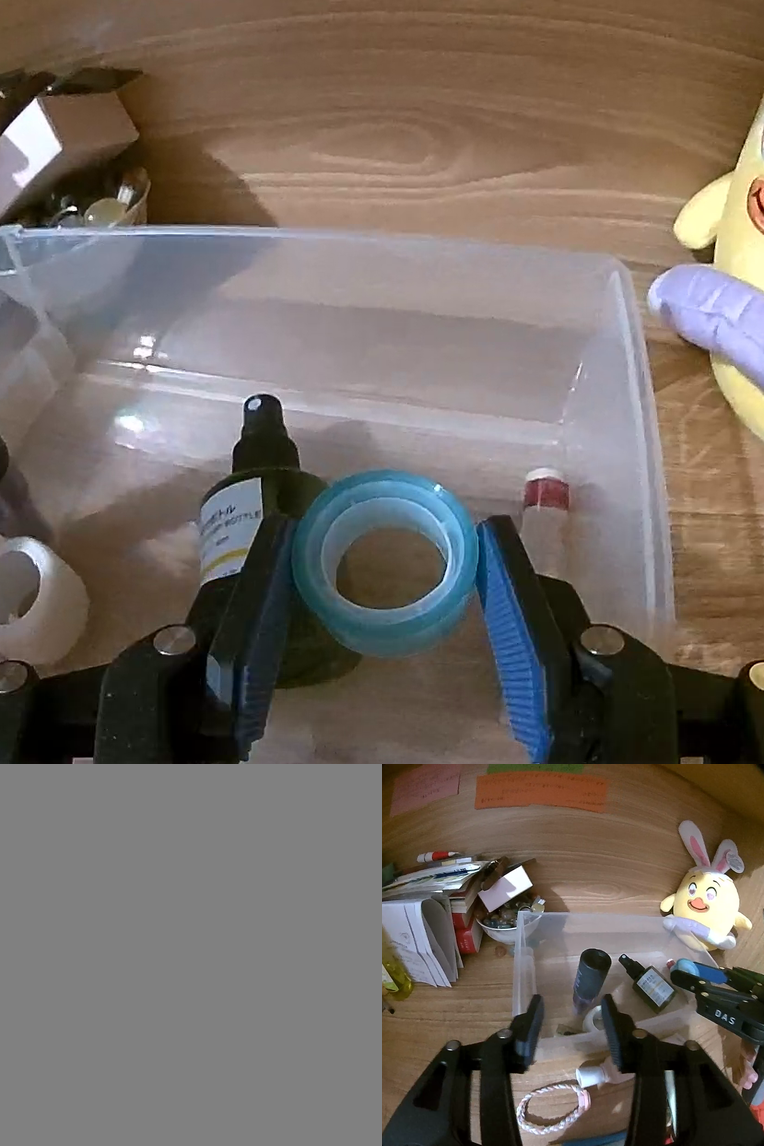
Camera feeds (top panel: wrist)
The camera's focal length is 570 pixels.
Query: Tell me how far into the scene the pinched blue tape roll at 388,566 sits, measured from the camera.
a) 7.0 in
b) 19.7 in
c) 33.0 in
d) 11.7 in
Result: a
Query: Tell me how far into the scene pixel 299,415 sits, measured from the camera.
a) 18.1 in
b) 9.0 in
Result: b
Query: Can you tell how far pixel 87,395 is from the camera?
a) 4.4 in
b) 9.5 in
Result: b
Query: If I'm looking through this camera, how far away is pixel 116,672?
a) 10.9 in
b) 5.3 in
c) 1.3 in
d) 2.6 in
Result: d
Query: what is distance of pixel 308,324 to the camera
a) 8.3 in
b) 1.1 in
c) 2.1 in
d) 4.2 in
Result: a
